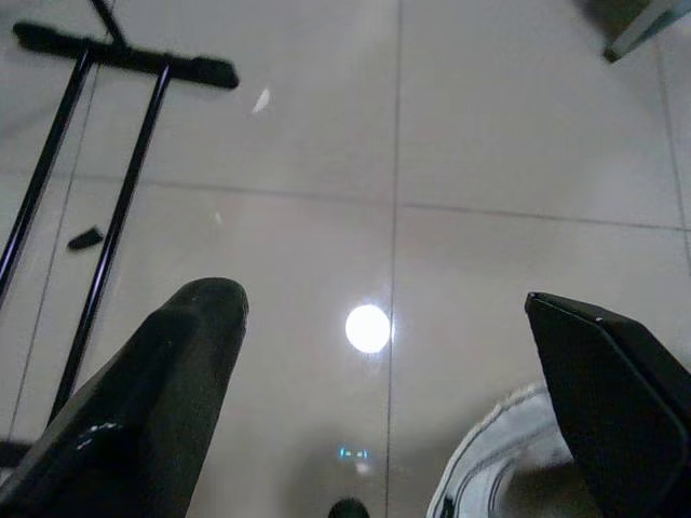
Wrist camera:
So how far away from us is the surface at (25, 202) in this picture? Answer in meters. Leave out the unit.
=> 0.753
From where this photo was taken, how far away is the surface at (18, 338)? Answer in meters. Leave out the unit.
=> 0.706
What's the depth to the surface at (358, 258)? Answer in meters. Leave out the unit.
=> 0.782
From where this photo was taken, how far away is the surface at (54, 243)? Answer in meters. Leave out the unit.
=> 0.747
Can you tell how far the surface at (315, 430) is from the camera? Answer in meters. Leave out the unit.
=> 0.707
